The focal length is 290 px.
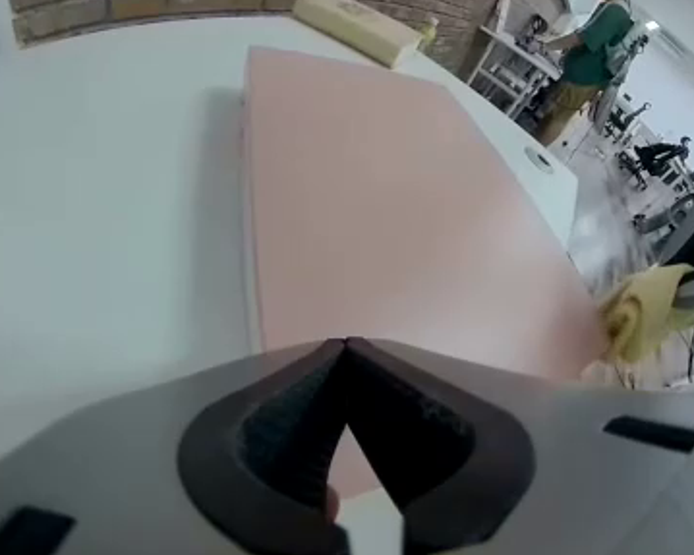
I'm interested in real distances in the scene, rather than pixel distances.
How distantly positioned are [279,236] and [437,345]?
0.318 feet

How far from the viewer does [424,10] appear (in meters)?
0.90

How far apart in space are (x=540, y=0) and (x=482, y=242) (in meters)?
3.43

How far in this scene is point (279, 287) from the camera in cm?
13.4

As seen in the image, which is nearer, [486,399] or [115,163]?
[486,399]

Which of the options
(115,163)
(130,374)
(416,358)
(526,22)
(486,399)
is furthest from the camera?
(526,22)

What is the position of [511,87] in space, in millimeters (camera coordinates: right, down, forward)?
(1292, -1379, 1758)

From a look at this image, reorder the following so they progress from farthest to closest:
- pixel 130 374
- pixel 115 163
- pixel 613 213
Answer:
pixel 613 213
pixel 115 163
pixel 130 374

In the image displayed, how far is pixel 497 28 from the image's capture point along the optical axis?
1359mm

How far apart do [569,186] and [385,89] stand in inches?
16.80

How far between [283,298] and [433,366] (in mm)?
72

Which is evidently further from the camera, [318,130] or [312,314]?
[318,130]

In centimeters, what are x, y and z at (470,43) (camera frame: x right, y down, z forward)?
(85.9, -150.8, 146.3)

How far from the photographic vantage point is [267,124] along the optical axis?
0.17m

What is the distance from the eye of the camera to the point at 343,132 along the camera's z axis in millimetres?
188

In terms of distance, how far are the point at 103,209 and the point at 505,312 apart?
0.875 ft

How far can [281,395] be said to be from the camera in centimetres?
7.8

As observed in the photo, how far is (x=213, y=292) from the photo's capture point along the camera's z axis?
0.17 meters

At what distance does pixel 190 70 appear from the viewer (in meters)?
0.25

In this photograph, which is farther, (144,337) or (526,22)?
(526,22)

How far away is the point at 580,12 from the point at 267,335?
17.702 feet

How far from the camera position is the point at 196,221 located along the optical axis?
0.18 m

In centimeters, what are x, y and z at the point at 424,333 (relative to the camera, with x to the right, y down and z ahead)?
(3.9, 2.9, 14.9)
